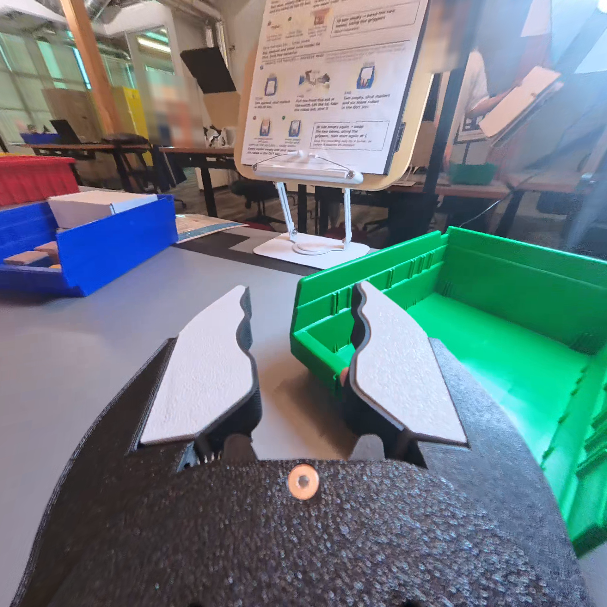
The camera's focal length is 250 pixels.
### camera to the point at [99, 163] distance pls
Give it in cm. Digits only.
360.9

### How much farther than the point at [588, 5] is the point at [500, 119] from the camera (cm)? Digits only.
22.9

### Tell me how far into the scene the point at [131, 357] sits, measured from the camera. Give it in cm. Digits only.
28.7

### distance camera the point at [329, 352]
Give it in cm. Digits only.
22.1

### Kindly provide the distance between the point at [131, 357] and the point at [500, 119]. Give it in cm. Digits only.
83.7

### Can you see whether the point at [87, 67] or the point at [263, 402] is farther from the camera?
point at [87, 67]

